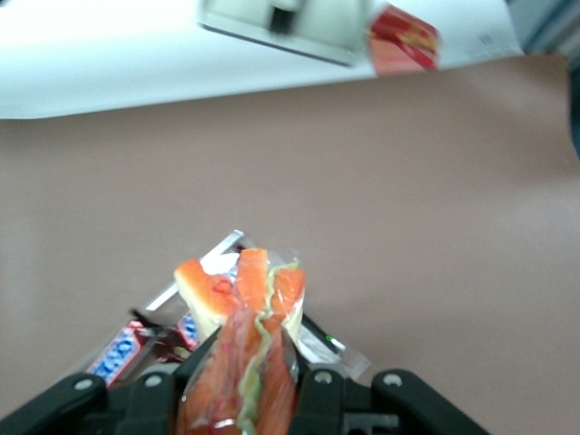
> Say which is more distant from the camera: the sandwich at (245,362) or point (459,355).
point (459,355)
